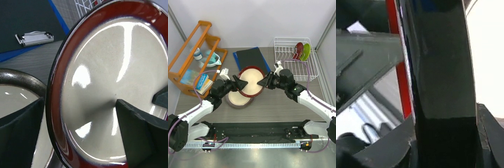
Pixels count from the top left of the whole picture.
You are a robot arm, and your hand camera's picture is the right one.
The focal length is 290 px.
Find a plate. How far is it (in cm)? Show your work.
Position in the image: (432, 29)
Endpoints: (404, 53), (468, 43)
Size in the image = sqrt((468 - 404)^2 + (53 - 43)^2) = 65 px
Physical size: about 2.1 cm
Distance from the camera = focal length * physical size / size in the image = 290 * 2.1 / 65 = 9.4 cm
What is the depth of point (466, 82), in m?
0.096
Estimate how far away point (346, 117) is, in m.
0.796
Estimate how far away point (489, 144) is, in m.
0.090
